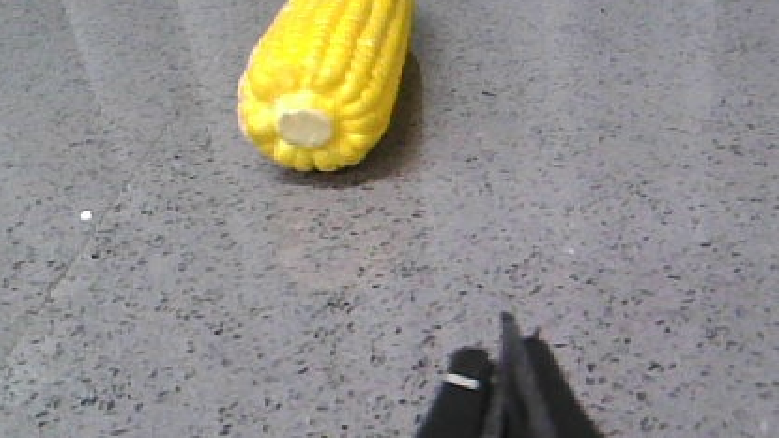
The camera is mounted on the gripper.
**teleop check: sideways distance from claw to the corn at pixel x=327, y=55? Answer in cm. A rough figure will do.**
left: 6 centimetres

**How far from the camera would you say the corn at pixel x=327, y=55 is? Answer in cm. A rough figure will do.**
~29 centimetres

